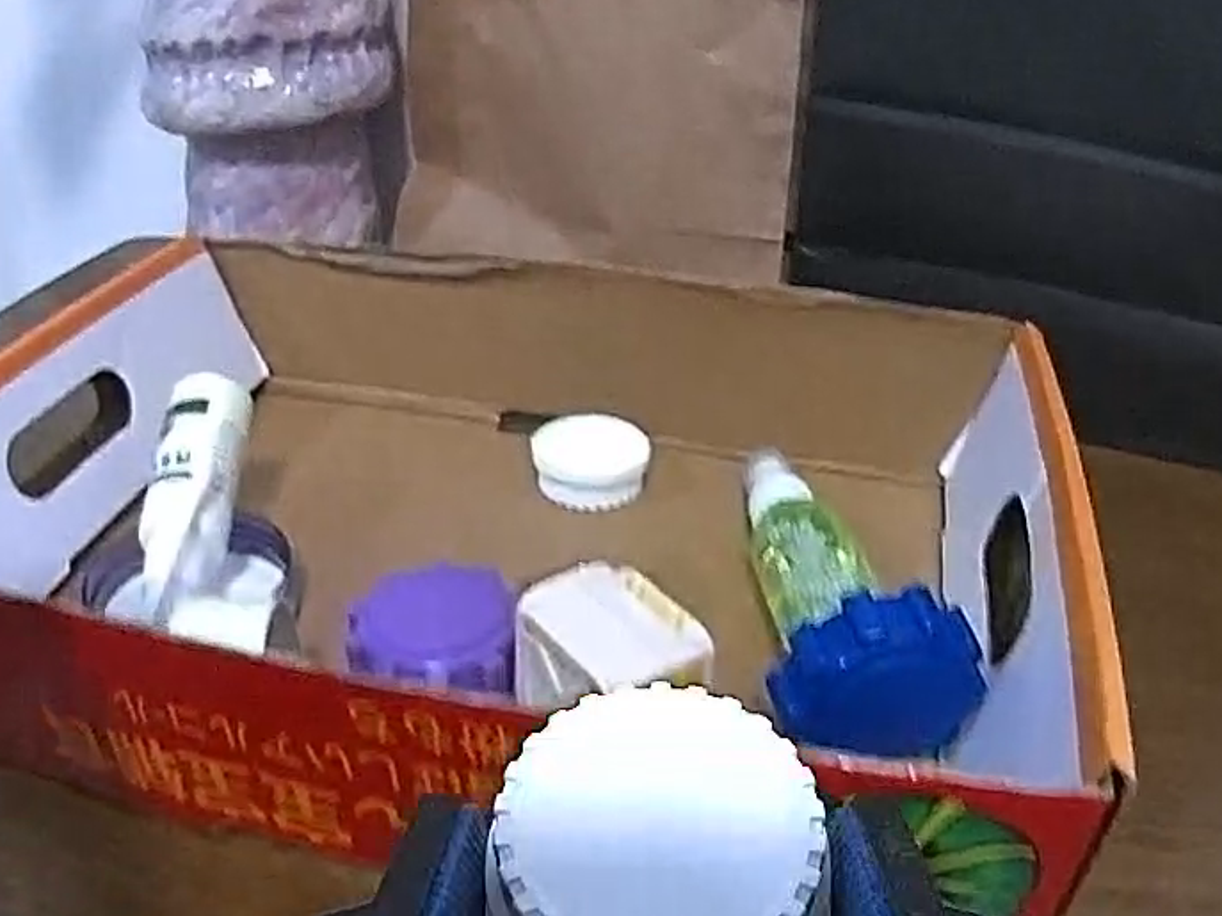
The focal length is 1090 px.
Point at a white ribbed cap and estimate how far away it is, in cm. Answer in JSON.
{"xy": [659, 888], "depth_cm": 11.0}
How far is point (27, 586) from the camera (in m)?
0.30
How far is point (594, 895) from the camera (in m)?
0.11
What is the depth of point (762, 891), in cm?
11.0
